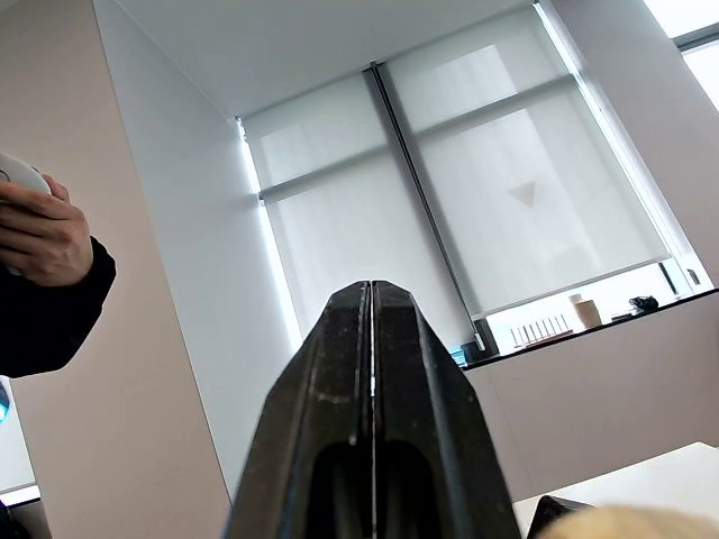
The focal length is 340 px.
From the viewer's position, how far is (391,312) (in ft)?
0.24

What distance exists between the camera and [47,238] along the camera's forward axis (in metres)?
0.30

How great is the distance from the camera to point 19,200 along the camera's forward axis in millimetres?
273

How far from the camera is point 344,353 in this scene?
0.06 m

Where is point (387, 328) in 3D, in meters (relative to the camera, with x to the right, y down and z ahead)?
(0.004, 0.010, 0.068)

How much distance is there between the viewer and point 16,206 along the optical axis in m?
0.28

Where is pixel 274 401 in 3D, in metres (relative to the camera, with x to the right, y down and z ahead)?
(-0.017, 0.022, 0.061)

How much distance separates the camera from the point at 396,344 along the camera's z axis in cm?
6.4

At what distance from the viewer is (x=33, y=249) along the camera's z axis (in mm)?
291

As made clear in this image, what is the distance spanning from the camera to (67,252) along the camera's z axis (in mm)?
311

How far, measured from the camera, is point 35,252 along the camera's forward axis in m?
0.29
